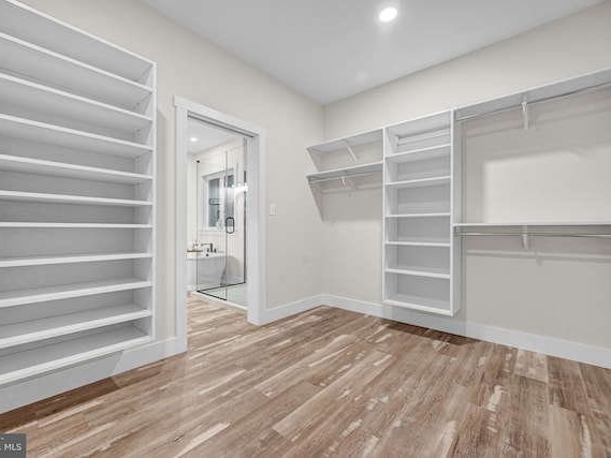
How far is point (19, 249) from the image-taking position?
162 cm

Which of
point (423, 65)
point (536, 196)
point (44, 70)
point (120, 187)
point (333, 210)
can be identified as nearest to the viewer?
point (44, 70)

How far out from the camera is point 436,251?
2963 millimetres

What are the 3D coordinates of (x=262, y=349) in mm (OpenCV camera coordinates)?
(-375, 1030, 2441)

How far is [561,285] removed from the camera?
7.70 feet

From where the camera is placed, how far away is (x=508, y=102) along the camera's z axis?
7.99 ft

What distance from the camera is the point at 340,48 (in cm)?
269

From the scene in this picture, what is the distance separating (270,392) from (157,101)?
226cm

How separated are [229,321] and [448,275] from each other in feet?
7.51

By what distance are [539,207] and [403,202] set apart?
1.14 metres

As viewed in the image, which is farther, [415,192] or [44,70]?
[415,192]

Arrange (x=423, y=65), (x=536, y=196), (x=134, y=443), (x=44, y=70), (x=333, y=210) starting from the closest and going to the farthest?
(x=134, y=443)
(x=44, y=70)
(x=536, y=196)
(x=423, y=65)
(x=333, y=210)

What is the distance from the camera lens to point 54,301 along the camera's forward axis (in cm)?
175

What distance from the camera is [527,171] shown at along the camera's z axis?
247 cm

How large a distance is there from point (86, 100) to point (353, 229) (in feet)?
9.32

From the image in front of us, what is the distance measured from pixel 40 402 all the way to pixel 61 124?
1.69 m

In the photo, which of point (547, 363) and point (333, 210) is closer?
point (547, 363)

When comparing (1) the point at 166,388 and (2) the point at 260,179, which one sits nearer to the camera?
(1) the point at 166,388

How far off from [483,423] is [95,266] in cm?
255

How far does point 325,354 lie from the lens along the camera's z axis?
7.72ft

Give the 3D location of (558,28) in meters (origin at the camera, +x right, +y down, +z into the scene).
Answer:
(2.01, -1.60, 2.36)

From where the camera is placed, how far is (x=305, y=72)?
10.2 ft

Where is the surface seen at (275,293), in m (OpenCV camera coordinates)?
(-0.35, 0.73, 3.23)
